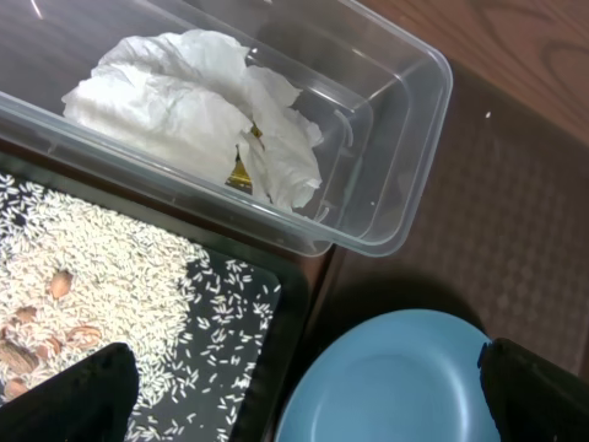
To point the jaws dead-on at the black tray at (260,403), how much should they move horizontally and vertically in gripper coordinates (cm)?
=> 3.3 centimeters to the left, 17.3 centimeters down.
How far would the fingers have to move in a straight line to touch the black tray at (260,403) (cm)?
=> About 21.9 centimeters.
